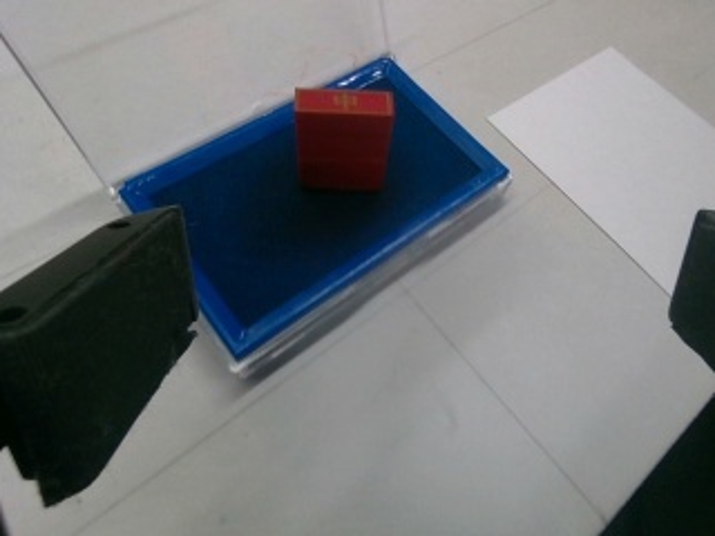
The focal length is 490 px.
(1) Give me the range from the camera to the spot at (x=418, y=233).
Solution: 7.3 inches
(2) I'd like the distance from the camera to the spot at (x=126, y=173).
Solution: 8.2 inches
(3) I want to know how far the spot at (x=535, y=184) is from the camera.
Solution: 8.6 inches
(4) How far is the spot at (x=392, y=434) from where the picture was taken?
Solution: 6.5 inches
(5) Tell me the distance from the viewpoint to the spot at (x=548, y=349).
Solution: 7.2 inches
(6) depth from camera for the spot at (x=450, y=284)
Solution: 7.6 inches
